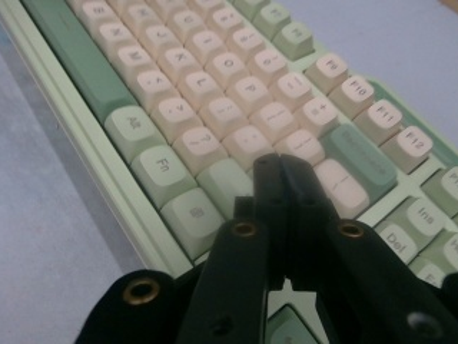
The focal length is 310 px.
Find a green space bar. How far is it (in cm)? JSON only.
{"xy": [103, 91], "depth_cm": 13.2}
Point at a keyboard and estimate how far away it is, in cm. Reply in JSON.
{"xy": [192, 85], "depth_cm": 14.3}
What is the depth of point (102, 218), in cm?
13.1
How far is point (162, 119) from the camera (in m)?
0.13
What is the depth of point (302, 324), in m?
0.10
